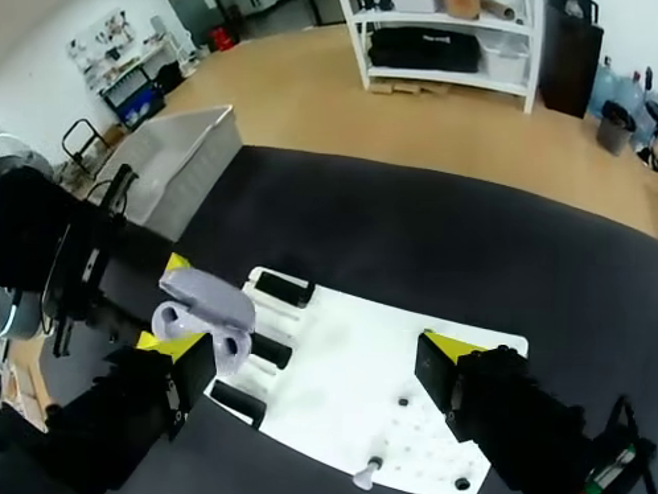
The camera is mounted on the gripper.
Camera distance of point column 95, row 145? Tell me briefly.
The distance between the lens and point column 95, row 145 is 257.0 centimeters.
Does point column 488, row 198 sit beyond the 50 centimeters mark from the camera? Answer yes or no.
no
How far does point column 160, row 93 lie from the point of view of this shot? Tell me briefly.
The range from the camera to point column 160, row 93 is 270.2 centimeters.
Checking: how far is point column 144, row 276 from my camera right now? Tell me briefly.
From where the picture was taken, point column 144, row 276 is about 36.5 centimeters away.
